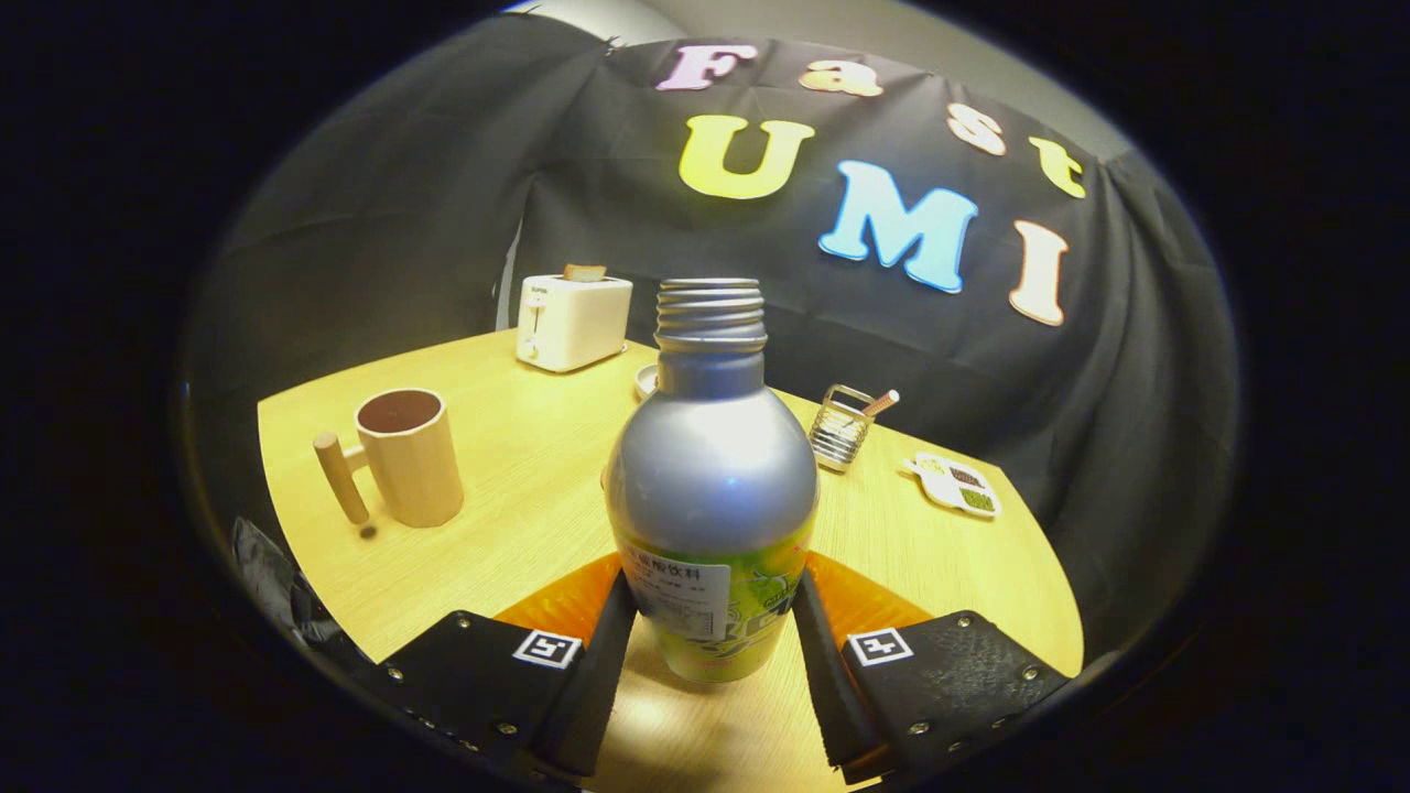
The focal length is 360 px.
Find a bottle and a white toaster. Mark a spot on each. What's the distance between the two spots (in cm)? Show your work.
Bottle: at (712, 469), depth ≈ 8.1 cm
White toaster: at (570, 310), depth ≈ 54.0 cm
Difference in the image plane ≈ 31.3 cm
Depth difference = 54.0 − 8.1 = 45.9 cm
Distance = √(difference in the image plane² + depth difference²) = √(31.3² + 45.9²) = 55.6 cm
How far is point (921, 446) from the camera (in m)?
0.573
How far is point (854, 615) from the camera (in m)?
0.088
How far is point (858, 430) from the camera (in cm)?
45.0
